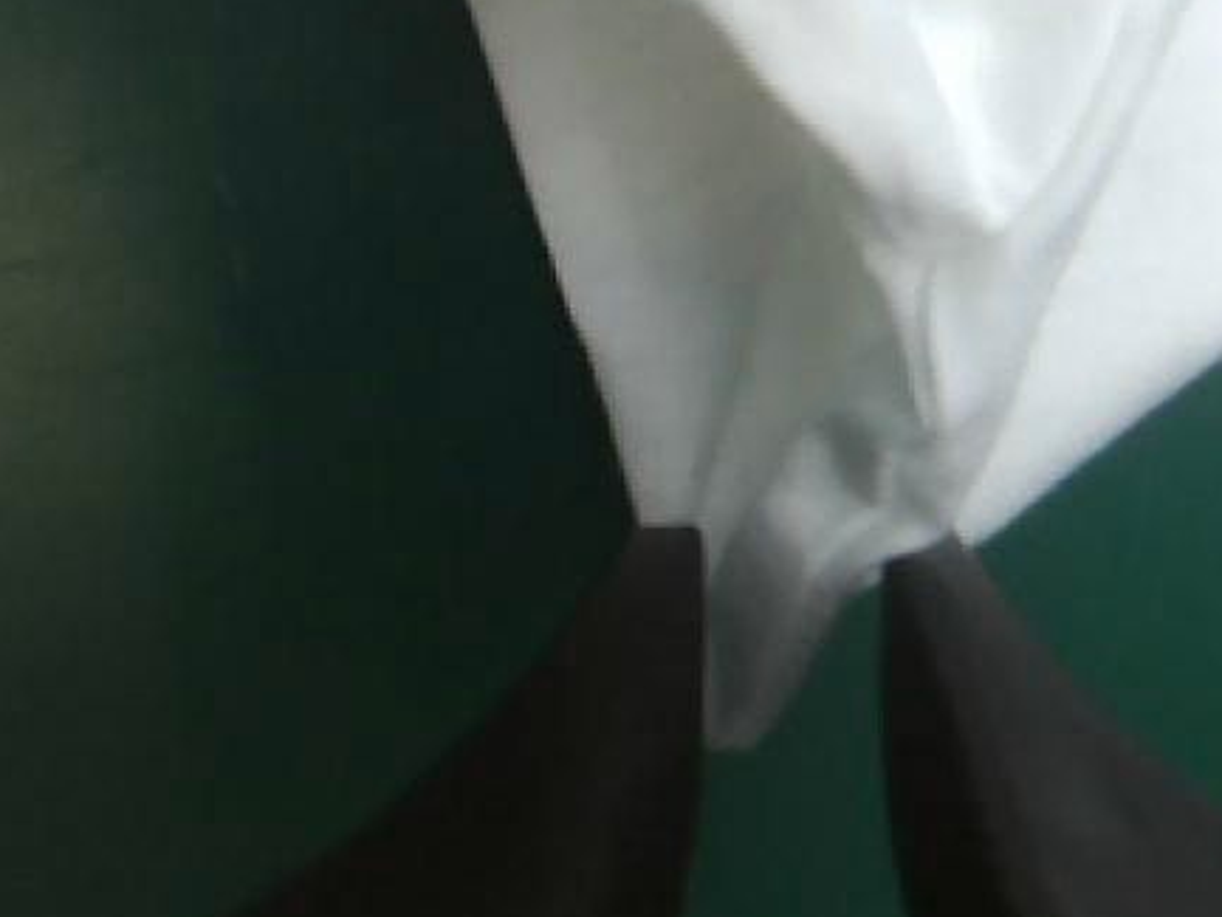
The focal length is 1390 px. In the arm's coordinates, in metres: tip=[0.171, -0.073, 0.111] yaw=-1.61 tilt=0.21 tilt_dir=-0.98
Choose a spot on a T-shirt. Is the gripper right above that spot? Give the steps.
T-shirt: at (1028, 46)
Spot straight below the gripper: (808, 624)
Gap right in the image ≈ 0.014 m
Gap up in the image ≈ 0.050 m
Image right, in the arm's axes = (cos(yaw), sin(yaw)) = (cos(-1.61), sin(-1.61)) = (-0.039, -0.999)
Image up, in the arm's axes = (-sin(yaw), cos(yaw)) = (0.999, -0.039)
Move = gap right × image right + gap up × image up = 0.014 × (-0.039, -0.999) + 0.050 × (0.999, -0.039) = (0.049, -0.016) m
New position = tip + move = (0.171, -0.073) + (0.049, -0.016) = (0.220, -0.089) m
Distance to move = √(0.049² + (-0.016)²) = 0.052 m
Lined up (within 0.02 m)? 0.052 ≥ 0.02, so no
